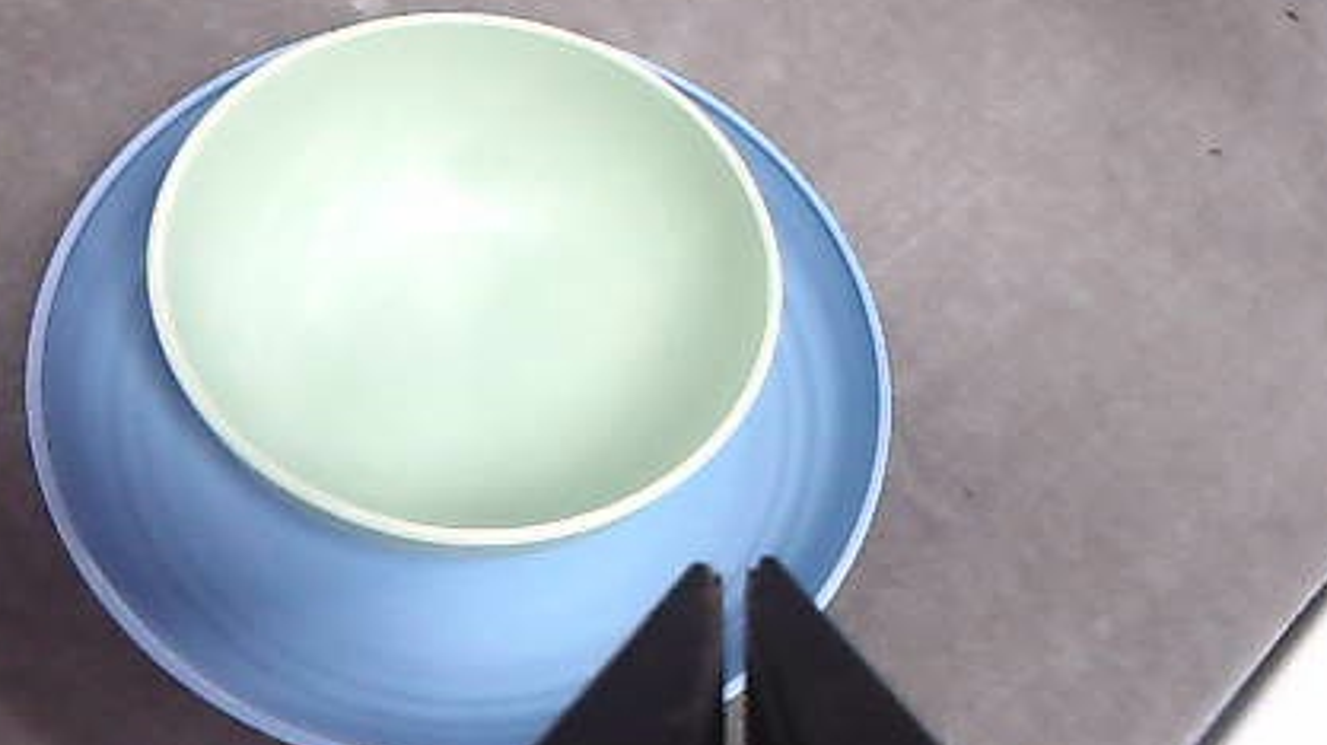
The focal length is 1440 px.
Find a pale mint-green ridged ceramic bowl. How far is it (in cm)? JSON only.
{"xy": [469, 281], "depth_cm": 37.8}
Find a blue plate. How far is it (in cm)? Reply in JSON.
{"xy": [364, 647], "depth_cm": 32.2}
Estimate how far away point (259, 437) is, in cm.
32.7
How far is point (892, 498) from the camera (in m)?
0.380
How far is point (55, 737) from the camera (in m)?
0.302
